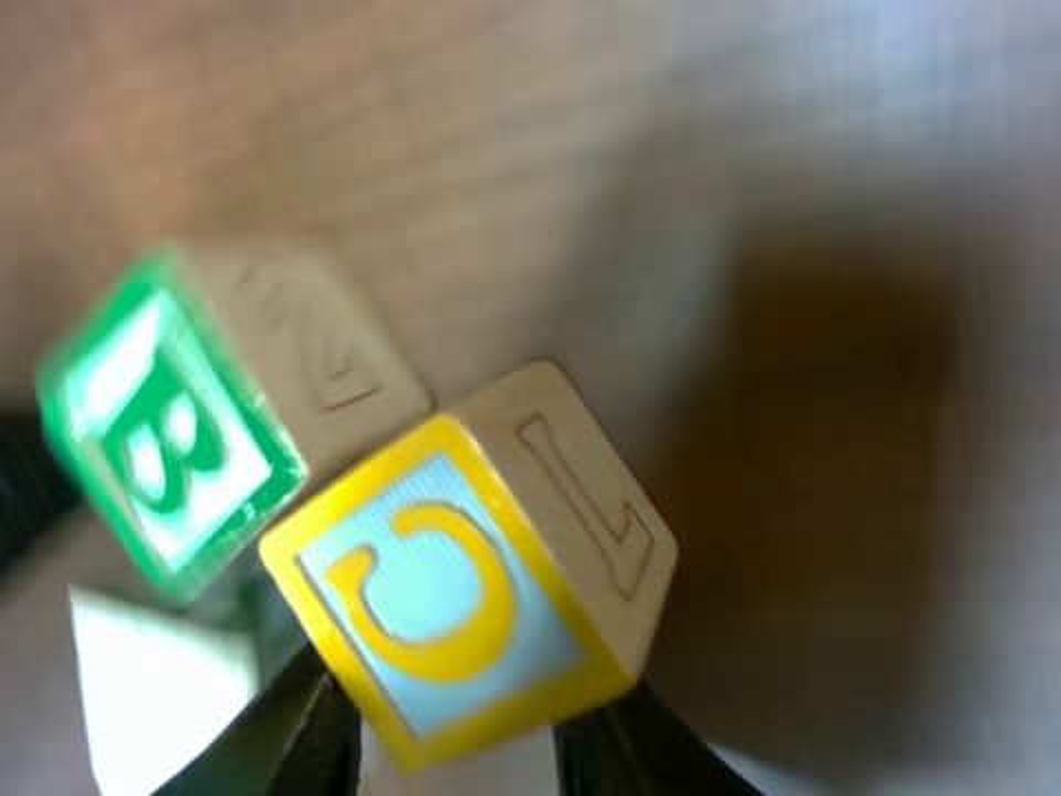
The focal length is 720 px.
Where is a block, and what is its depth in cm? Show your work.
Pixel: (471, 564)
Edge pixels: (395, 443), (576, 714)
Size in pixels = sqrt((576 - 395)**2 + (714 - 443)**2) = 326 px
Actual size ~ 3.0 cm
Distance = focal length * actual size / size in pixels = 720 * 3.0 / 326 = 6.6 cm
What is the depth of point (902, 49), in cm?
7.0
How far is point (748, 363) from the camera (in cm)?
8.2
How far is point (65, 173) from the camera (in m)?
0.120
